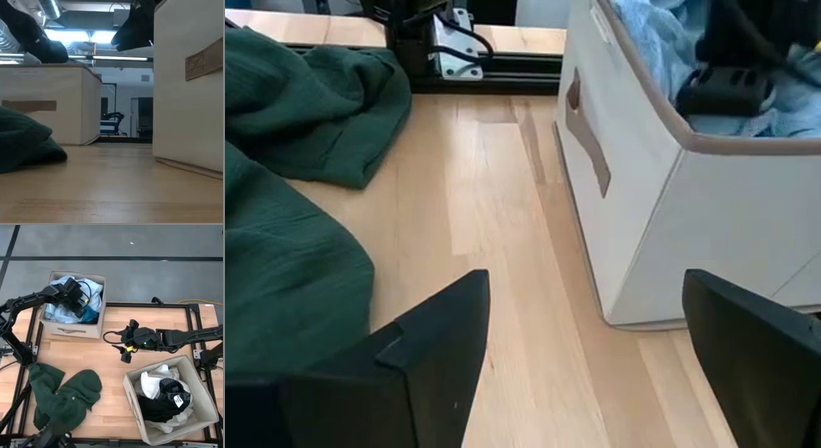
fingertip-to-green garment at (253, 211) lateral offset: Left 24.6 centimetres.
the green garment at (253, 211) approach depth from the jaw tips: 20.4 centimetres.
